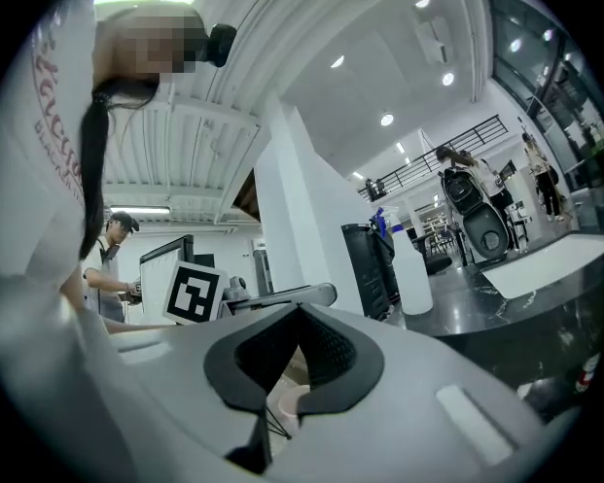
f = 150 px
### Let me know the depth of the bottle seen at 412,271. (in metres)
0.29

### Would you say pixel 399,131 or pixel 248,132 is farther from the camera?
pixel 399,131

### Distance of pixel 302,142 from the lens in metres?
0.91

### At what distance from the camera does pixel 200,190 appear in metres?
2.12

### Need depth of pixel 213,311 from the camera. (in metres)
0.13

### Estimate the distance from the camera to pixel 205,207. (in metres)
2.71

### Next, the distance between the bottle seen at 412,271 and pixel 205,207. (in metres)
3.41

